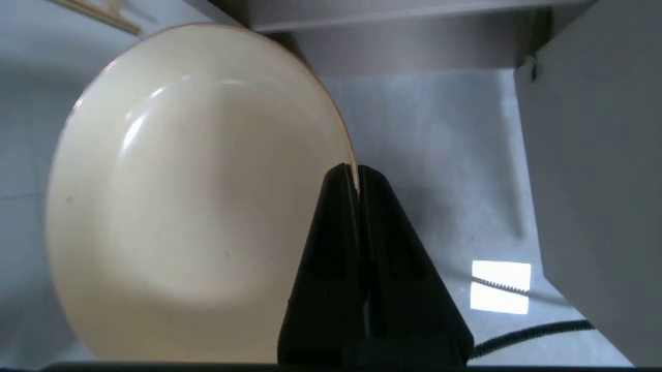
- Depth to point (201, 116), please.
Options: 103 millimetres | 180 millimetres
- 180 millimetres
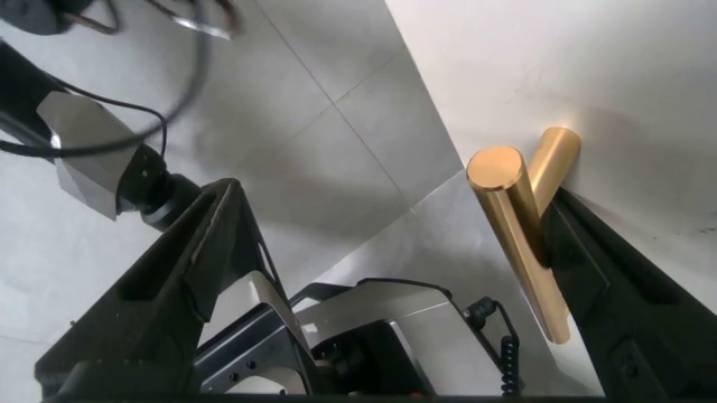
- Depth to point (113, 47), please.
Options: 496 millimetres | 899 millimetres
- 496 millimetres
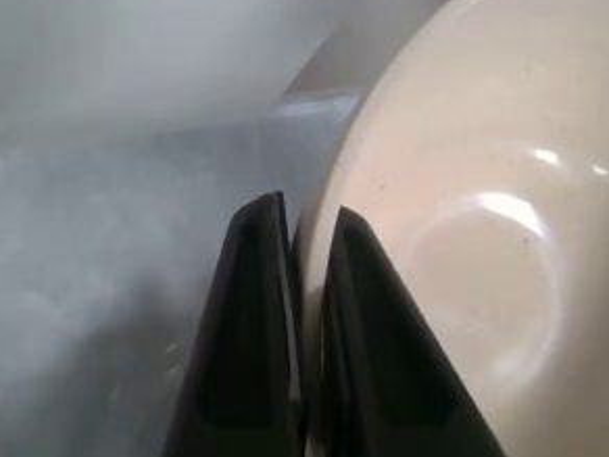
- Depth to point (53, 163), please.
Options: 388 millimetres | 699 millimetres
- 699 millimetres
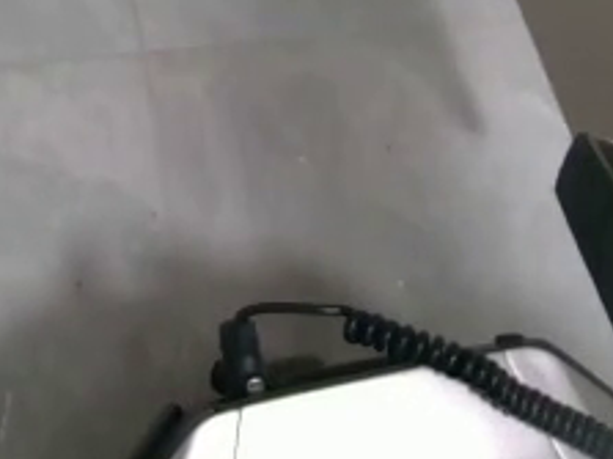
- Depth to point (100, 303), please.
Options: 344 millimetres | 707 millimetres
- 707 millimetres
